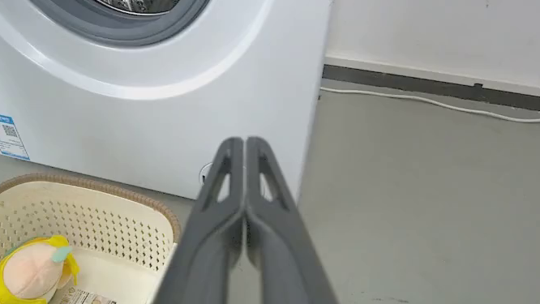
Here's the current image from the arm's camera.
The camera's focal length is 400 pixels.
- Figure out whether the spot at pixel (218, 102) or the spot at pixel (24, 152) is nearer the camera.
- The spot at pixel (218, 102)
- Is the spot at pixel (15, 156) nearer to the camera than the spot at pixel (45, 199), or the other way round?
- The spot at pixel (45, 199)
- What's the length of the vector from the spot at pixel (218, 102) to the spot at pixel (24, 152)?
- 18 inches
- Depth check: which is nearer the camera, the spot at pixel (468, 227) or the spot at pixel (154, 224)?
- The spot at pixel (154, 224)
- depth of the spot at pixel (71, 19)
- 21 inches
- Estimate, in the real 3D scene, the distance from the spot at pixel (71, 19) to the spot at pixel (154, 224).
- 13 inches
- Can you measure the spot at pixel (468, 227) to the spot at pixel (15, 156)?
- 35 inches
